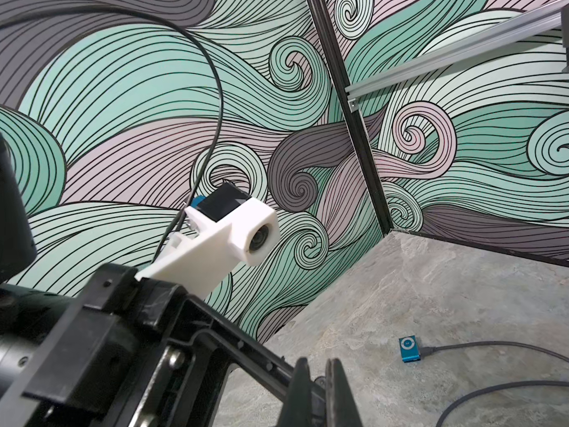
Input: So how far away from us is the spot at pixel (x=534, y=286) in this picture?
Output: From the lens, the spot at pixel (x=534, y=286) is about 442 millimetres away.
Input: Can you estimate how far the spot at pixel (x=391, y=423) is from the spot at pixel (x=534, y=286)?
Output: Measured in 3D, the distance from the spot at pixel (x=534, y=286) to the spot at pixel (x=391, y=423) is 338 millimetres.
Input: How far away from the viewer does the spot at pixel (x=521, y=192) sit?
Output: In this image, the depth of the spot at pixel (x=521, y=192) is roughly 476 millimetres.
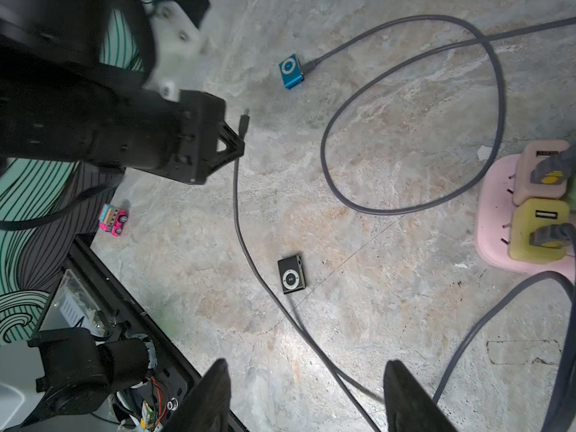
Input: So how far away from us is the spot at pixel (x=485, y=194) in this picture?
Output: From the lens, the spot at pixel (x=485, y=194) is about 248 millimetres away.
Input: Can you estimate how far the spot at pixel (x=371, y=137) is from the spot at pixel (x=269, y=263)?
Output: Measured in 3D, the distance from the spot at pixel (x=269, y=263) to the spot at pixel (x=371, y=137) is 201 millimetres.
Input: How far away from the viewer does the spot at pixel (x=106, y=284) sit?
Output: In this image, the depth of the spot at pixel (x=106, y=284) is roughly 519 millimetres.
